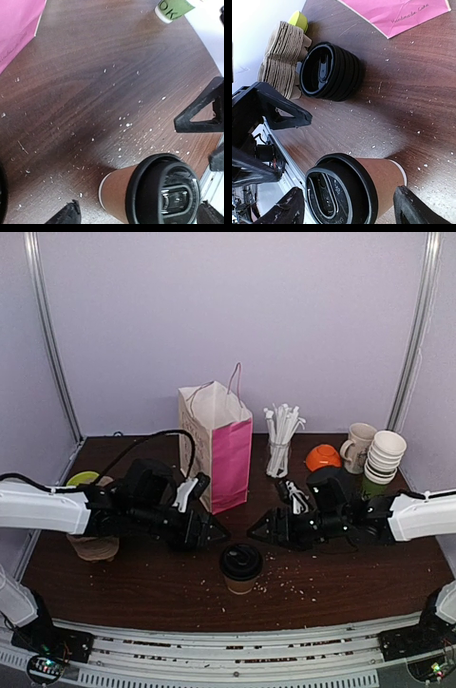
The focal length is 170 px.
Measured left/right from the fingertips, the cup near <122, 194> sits 1.5 centimetres left.
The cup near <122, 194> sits 14.5 centimetres from the camera.
